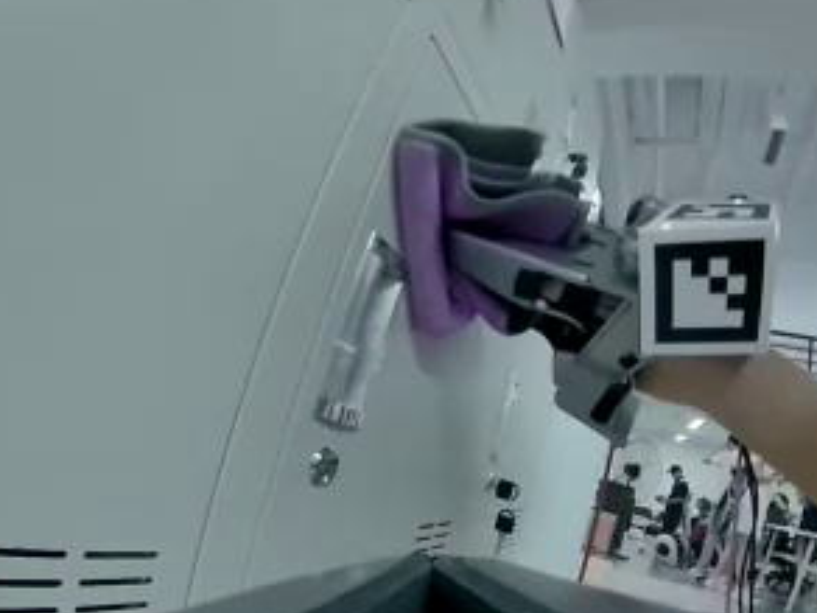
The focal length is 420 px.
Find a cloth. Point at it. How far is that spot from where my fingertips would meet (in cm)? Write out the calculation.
Where the fingertips would meet: pixel (445, 553), depth: about 11.0 cm
Cloth: pixel (457, 174), depth: about 22.9 cm
Forward = object depth - fingertip depth = 22.9 - 11.0 = 11.9 cm
Right of the fingertips: about 1.5 cm
Down from the fingertips: about -15.9 cm
Total distance = sqrt(forward^2 + right^2 + down^2) = sqrt(11.9^2 + 1.5^2 + (-15.9)^2) = 19.9 cm
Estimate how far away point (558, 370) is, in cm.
26.9
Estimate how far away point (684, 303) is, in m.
0.182
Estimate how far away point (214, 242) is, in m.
0.146
